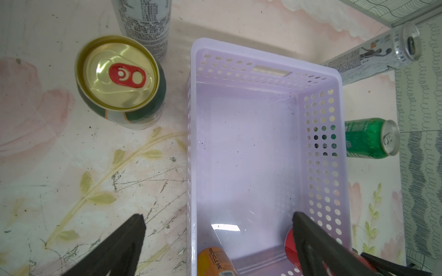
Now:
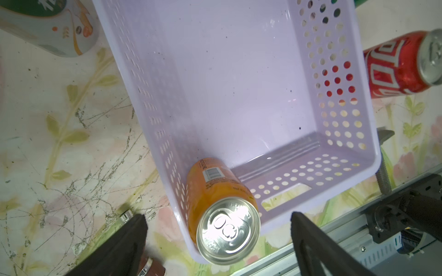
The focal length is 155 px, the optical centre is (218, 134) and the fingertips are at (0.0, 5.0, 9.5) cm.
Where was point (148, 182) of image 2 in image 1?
[152, 259]
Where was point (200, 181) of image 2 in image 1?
out of view
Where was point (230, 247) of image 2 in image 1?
out of view
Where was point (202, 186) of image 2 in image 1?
out of view
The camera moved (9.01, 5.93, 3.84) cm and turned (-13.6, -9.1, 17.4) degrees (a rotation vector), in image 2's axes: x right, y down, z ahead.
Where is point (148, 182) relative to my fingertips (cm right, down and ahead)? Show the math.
In image 1: (152, 259)
Lens distortion: small
Corrected for the turn = (152, 259) rotated by (13.6, 9.1, -17.4) degrees = (214, 212)
Shift in x = 214 - 148 = 66 px
Pixels from centre = 214 - 218 = -4 px
Depth = (focal length * move right - pixels from centre * move ahead) / shift = (155 * 9.01 - (-4) * 3.84) / 66 = (1396.55 - (-15.36)) / 66 = 1411.91 / 66 = 21.4 cm
Right of the camera ≈ -9.7 cm
Down from the camera ≈ 6.2 cm
Offset = (right, down, depth) - fingertips = (-9.7, 6.2, 21.4) - (0.0, 5.0, 9.5) = (-9.7, 1.2, 11.9) cm
Would the fingertips close on that exact spot? no
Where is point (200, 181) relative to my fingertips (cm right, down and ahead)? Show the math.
In image 1: out of view, so can't triangulate
Estimated depth ≈ 15.6 cm
Right of the camera ≈ -1.7 cm
Down from the camera ≈ 4.4 cm
Offset = (right, down, depth) - fingertips = (-1.7, 4.4, 15.6) - (0.0, 5.0, 9.5) = (-1.7, -0.6, 6.1) cm
Would the fingertips close on that exact spot? no
